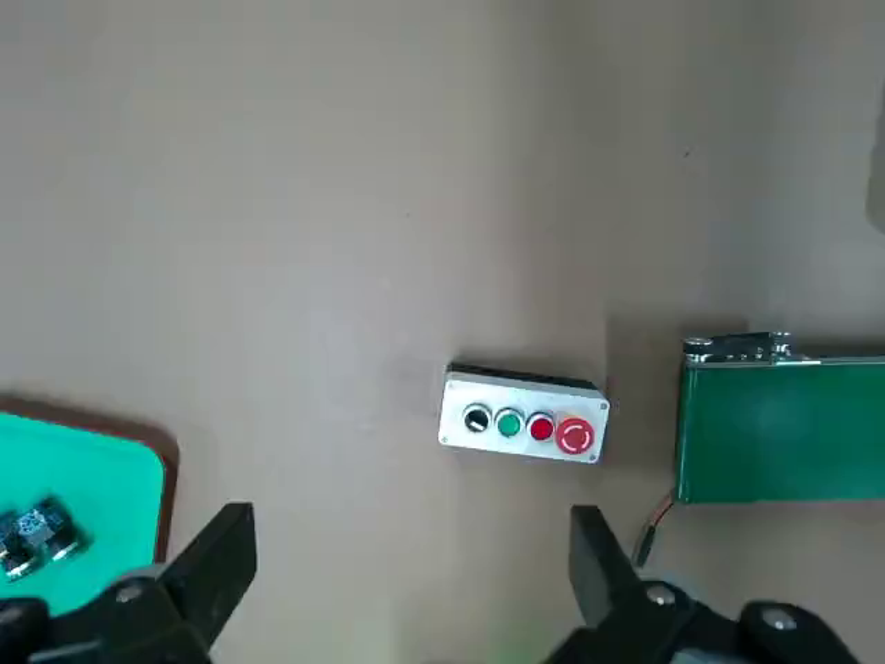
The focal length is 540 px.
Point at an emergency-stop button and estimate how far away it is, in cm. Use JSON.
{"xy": [573, 432], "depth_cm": 53.8}
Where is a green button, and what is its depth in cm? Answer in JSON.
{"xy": [508, 422], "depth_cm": 54.6}
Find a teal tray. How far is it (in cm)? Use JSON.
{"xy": [108, 477], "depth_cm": 63.4}
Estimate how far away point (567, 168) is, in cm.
56.5
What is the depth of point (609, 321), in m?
0.600
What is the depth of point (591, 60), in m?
0.542
